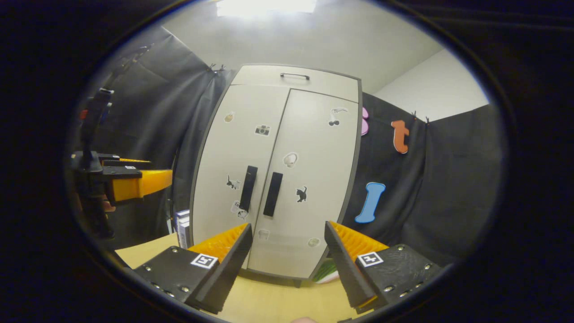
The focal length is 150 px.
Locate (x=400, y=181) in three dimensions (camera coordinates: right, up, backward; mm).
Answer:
(798, -131, -784)

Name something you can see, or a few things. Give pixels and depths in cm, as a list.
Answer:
- beige cabinet (269, 179): 43.4 cm

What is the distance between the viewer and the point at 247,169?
433 millimetres

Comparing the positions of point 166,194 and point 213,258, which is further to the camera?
point 166,194

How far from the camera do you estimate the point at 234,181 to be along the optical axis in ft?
1.43

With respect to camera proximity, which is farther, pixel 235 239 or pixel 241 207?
pixel 241 207

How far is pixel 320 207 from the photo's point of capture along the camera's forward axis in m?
0.42

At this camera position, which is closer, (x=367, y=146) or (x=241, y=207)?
(x=241, y=207)

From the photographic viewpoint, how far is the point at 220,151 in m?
0.45

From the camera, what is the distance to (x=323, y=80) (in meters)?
0.46

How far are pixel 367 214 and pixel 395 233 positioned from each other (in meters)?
0.41

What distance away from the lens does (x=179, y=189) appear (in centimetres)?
79.4

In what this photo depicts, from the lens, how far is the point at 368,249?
82 mm

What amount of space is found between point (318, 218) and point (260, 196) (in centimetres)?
19.9

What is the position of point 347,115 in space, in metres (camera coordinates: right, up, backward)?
(0.210, 0.194, -0.443)

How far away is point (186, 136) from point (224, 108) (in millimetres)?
572

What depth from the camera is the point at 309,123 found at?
1.461ft

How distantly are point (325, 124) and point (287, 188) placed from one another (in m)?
0.26
